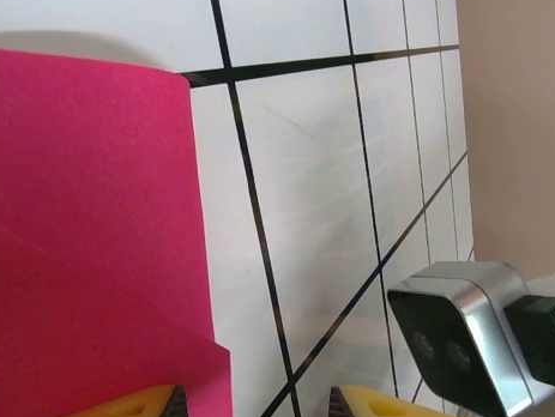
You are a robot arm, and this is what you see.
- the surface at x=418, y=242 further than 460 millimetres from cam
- no
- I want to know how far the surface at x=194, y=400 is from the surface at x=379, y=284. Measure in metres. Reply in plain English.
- Straight-line distance, the surface at x=194, y=400 to the surface at x=379, y=284: 0.150 metres.
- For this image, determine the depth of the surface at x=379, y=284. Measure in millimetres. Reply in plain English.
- In camera coordinates, the surface at x=379, y=284 has a depth of 239 millimetres.
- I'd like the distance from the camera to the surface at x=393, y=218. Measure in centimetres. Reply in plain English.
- The surface at x=393, y=218 lies at roughly 26.2 centimetres from the camera.
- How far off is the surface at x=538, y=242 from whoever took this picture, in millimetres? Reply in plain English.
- The surface at x=538, y=242 has a depth from the camera of 540 millimetres.
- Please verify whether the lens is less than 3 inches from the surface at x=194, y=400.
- no
